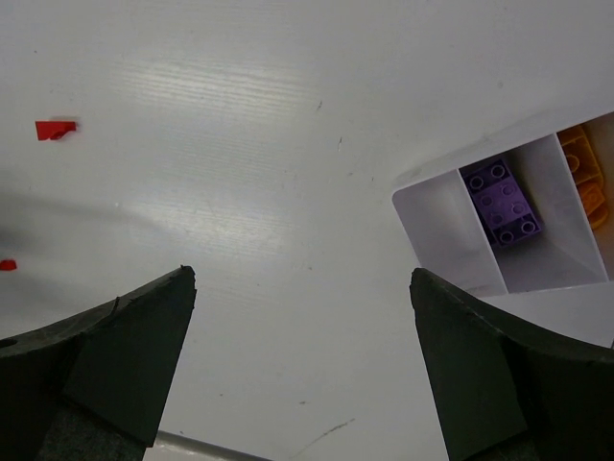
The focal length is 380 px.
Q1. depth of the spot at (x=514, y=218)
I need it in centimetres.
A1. 27.7cm

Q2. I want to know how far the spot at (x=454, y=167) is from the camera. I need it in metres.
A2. 0.234m

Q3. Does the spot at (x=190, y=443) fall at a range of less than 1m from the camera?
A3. yes

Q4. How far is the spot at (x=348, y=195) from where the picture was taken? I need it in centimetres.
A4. 34.4cm

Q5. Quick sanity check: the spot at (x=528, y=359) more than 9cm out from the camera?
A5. no

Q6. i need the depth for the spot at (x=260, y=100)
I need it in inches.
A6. 13.3in

